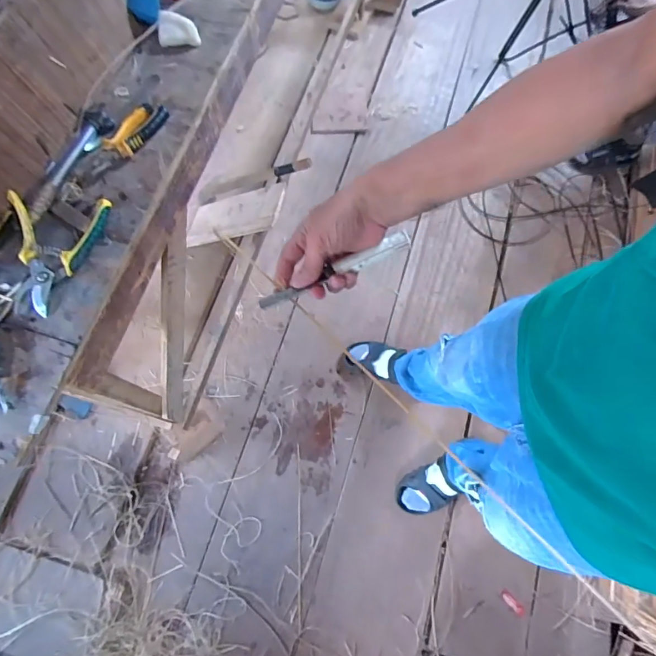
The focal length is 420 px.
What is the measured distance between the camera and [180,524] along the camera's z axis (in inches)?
45.01

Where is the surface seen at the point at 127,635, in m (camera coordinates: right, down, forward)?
(-0.498, 0.762, 1.035)

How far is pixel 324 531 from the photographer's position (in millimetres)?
1137

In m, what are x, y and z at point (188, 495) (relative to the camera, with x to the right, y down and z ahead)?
(-0.389, 0.467, 1.166)

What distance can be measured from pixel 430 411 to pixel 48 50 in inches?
45.04

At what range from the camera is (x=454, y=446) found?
1050 mm

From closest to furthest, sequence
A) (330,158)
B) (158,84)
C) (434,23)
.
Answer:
(158,84) < (330,158) < (434,23)

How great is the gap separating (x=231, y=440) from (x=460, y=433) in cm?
66.2

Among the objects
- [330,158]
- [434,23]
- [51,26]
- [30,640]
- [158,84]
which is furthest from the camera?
[434,23]

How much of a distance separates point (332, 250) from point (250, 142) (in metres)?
1.30

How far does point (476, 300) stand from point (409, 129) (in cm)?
68.4

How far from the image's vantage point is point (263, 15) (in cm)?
82.3

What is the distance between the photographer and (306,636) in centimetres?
105.8

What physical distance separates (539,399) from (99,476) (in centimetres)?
117.2

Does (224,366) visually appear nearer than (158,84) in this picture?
No

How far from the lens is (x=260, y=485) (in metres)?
1.18

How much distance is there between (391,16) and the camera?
5.511 ft

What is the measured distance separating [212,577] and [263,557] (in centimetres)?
13.8

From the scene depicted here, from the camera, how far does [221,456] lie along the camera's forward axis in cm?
118.8

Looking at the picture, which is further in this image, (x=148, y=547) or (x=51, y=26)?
(x=148, y=547)

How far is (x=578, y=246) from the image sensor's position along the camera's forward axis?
55.93 inches

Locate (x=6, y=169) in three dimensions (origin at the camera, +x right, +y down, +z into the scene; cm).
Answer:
(-46.8, -23.0, 61.3)

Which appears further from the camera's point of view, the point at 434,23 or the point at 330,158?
the point at 434,23
